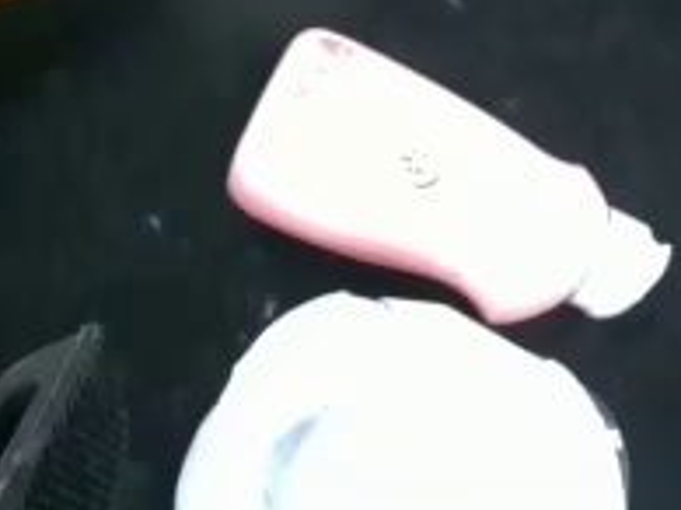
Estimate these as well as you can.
I need the actual distance from pixel x=144, y=267 to pixel x=574, y=193, not the on-screen one.
[a] 0.169 m
[b] 0.112 m
-> [b] 0.112 m
how about pixel x=256, y=92, is it farther than 0.5 m from the camera
[a] Yes
[b] No
-> [b] No
Estimate the distance that separates pixel x=92, y=89 and pixel x=256, y=92.
[a] 0.174 m
[b] 0.043 m
[c] 0.087 m
-> [b] 0.043 m
I want to know how far pixel x=183, y=134 is from pixel x=26, y=117.
[a] 0.028 m
[b] 0.056 m
[c] 0.039 m
-> [c] 0.039 m
Estimate the camera's range to pixel x=211, y=78.
[a] 0.087 m
[b] 0.166 m
[c] 0.319 m
-> [c] 0.319 m
